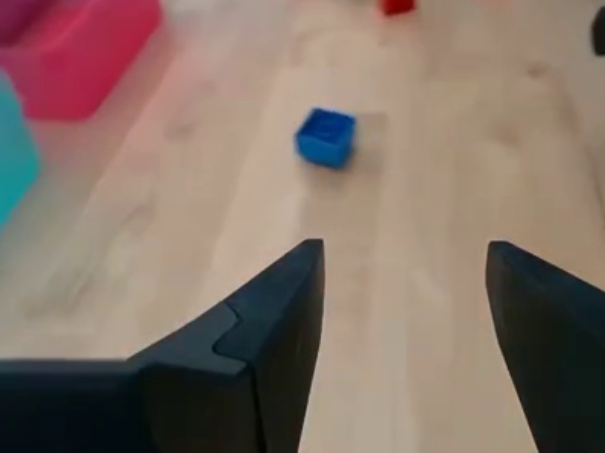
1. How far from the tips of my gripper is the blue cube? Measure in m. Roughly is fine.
0.23 m
